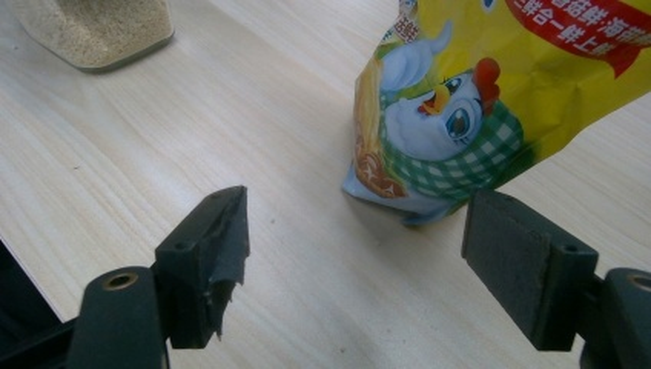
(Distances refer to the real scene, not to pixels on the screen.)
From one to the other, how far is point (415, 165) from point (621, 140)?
0.236 meters

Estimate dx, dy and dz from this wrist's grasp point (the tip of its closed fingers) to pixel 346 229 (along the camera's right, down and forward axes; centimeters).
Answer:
(0.2, 1.7, 5.9)

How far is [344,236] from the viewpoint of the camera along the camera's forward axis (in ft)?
0.553

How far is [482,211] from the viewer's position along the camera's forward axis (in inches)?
3.57

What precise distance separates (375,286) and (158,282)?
111 mm

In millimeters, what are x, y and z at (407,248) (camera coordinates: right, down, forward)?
(42, 33, 171)

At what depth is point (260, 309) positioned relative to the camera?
0.142m

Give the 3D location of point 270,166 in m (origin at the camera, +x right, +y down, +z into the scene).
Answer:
(-0.030, -0.010, 0.185)

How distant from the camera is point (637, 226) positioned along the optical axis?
21.0 centimetres

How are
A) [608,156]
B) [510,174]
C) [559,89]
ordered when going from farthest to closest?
[608,156]
[510,174]
[559,89]

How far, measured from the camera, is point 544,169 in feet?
0.738

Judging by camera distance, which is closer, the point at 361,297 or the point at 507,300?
the point at 507,300

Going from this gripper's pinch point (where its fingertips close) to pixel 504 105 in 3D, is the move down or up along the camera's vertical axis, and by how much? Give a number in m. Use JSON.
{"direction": "up", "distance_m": 0.029}

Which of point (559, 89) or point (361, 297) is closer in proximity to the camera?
point (559, 89)

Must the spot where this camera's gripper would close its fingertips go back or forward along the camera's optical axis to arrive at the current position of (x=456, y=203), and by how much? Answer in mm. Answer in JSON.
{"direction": "forward", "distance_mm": 27}

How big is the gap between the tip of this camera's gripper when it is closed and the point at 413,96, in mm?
51

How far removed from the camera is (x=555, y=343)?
0.229ft

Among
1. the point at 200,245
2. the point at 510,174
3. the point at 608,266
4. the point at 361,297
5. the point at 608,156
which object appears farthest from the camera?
the point at 608,156

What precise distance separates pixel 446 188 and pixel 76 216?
6.42 inches

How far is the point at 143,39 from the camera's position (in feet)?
0.676

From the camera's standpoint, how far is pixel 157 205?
0.161 meters

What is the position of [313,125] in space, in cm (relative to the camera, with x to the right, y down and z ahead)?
(-0.7, -3.7, 20.9)

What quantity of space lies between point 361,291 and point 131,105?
6.50 inches

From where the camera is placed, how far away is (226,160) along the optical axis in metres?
0.182

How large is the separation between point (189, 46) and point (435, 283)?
0.218m

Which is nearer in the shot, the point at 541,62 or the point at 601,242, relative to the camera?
the point at 541,62
